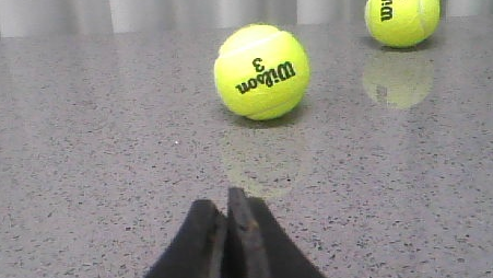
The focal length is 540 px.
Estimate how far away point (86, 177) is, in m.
0.329
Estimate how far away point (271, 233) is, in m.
0.095
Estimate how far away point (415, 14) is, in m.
0.496
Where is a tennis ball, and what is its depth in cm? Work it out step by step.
Location: (261, 65)
Edge pixels: (245, 116), (277, 28)
Span in the image = sqrt((277 - 245)^2 + (116 - 28)^2) = 94 px
Actual span: about 6.5 cm
Distance from the camera = focal length * actual span / span in the image = 540 * 6.5 / 94 = 37.3 cm
